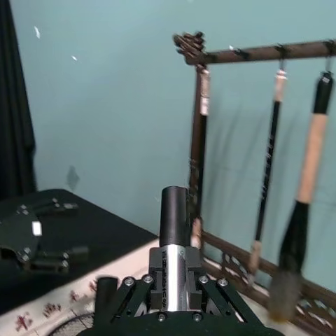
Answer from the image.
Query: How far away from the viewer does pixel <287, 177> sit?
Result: 398 millimetres from the camera.
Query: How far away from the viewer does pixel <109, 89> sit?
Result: 614 millimetres from the camera.
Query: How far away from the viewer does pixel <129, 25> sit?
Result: 537 millimetres from the camera.
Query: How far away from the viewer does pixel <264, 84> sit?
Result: 389 millimetres from the camera.
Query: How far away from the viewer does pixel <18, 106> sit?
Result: 849 millimetres from the camera.
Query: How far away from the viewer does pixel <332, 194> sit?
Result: 370 millimetres from the camera.
